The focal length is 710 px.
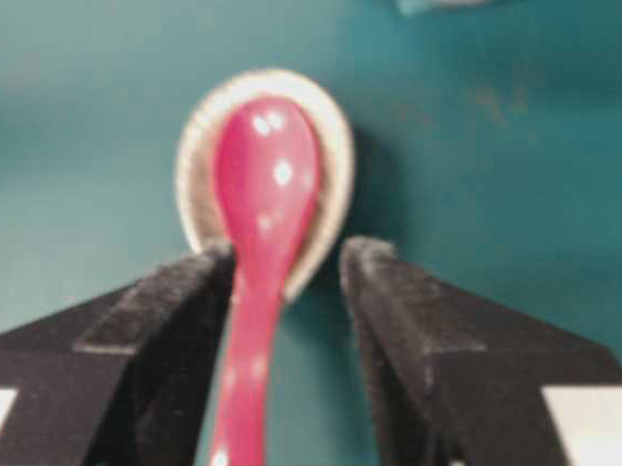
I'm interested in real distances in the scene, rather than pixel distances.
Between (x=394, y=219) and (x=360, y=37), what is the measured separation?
8.5cm

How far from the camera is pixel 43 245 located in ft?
0.937

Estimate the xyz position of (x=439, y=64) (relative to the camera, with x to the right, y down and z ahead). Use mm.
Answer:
(50, -66, 278)

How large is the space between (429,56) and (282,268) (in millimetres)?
111

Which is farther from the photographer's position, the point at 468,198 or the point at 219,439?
the point at 468,198

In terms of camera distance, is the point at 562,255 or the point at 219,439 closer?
the point at 219,439

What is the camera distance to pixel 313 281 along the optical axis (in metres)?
0.252

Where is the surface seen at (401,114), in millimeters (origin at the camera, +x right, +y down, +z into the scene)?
(35, -45, 272)

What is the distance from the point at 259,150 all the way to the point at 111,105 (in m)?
0.093

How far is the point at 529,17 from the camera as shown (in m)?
0.277

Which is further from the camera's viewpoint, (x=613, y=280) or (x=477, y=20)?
(x=477, y=20)

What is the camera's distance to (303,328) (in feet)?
0.805

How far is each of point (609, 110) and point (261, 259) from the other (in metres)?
0.134

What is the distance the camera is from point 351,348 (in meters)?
0.238

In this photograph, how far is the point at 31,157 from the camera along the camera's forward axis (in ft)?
1.005

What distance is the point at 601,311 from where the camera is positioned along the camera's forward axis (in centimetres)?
22.5

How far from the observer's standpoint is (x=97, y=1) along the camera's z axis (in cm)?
33.6

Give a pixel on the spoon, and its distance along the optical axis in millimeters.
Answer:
(264, 183), 249 millimeters
